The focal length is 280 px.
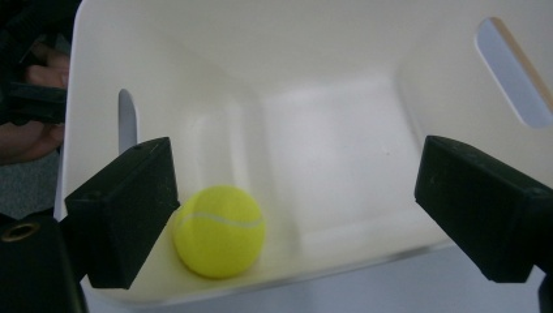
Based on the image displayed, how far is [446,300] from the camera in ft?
0.741

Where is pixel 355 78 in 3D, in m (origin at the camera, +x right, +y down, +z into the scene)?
(0.083, -0.081, 0.296)

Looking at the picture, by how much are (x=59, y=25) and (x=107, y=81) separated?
0.084m

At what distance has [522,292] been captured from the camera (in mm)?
226

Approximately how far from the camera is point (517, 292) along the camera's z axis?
0.227 m

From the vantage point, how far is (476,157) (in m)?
0.078

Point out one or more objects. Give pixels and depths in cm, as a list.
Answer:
- yellow tennis ball (219, 230): 20.5 cm

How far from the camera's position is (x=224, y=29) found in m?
0.220

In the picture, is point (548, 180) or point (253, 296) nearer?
point (548, 180)

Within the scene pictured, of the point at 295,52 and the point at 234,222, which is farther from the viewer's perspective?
the point at 295,52

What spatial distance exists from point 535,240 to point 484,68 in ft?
0.653

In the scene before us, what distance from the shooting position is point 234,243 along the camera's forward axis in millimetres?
205

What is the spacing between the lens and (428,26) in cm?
24.1

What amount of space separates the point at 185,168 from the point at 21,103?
0.437 feet

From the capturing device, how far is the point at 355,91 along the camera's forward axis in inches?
11.85

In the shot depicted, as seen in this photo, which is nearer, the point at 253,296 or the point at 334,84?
the point at 253,296

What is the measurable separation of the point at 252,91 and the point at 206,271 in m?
0.176

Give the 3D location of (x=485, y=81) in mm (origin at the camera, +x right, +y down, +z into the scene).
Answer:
(160, -57, 214)
